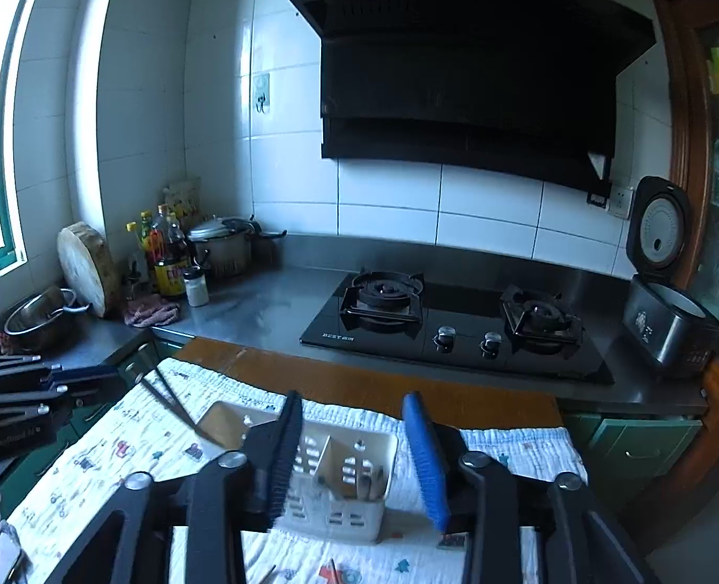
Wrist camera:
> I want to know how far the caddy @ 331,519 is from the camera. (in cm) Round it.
Looks like 26 cm.
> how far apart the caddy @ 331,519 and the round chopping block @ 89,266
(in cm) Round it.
Best guess: 87 cm.
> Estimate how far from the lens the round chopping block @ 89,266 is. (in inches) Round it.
Close to 26 in.
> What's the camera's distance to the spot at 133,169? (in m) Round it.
About 0.86 m from the camera.
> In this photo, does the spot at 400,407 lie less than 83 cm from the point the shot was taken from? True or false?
True
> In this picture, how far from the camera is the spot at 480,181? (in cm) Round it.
91 cm from the camera.
